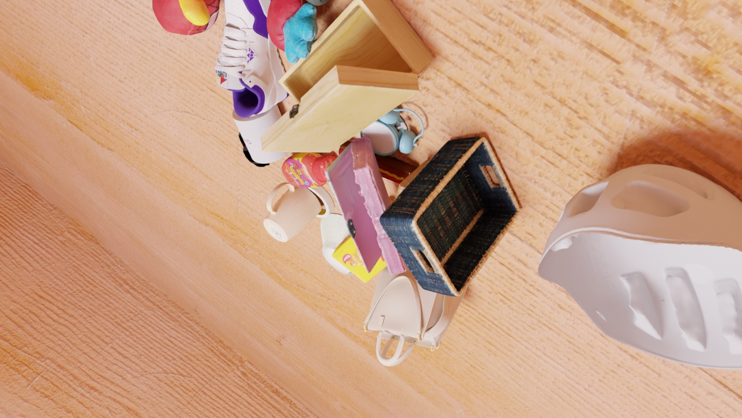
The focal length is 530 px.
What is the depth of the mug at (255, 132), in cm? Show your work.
Edges: (259, 113), (268, 164)
True span ≈ 9.7 cm
Apparent span = √((268 − 259)² + (164 − 113)²) = 52 px
Distance = focal length × true span / apparent span = 530 × 9.7 / 52 = 98.9 cm
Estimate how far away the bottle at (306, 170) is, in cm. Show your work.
Edges: (282, 165), (330, 165)
True span ≈ 9.4 cm
Apparent span = 330 − 282 = 48 px
Distance = focal length × true span / apparent span = 530 × 9.4 / 48 = 103.8 cm
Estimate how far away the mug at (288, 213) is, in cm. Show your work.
Edges: (267, 210), (321, 210)
True span ≈ 11.2 cm
Apparent span = 321 − 267 = 54 px
Distance = focal length × true span / apparent span = 530 × 11.2 / 54 = 109.9 cm
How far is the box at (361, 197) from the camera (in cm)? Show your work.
Edges: (352, 139), (396, 274)
True span ≈ 23.3 cm
Apparent span = √((396 − 352)² + (274 − 139)²) = 142 px
Distance = focal length × true span / apparent span = 530 × 23.3 / 142 = 87.0 cm
